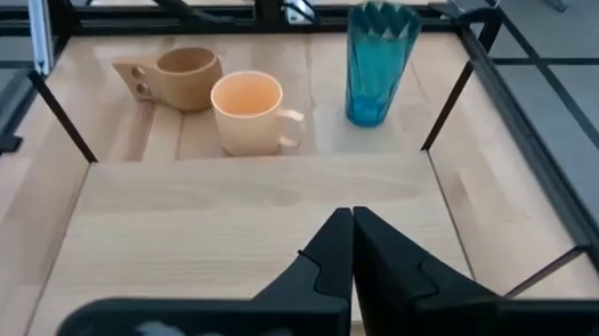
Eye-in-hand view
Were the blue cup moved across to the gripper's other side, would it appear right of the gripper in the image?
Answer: no
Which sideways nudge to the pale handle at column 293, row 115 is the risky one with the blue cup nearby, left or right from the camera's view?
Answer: right
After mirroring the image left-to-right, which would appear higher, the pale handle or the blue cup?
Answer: the blue cup
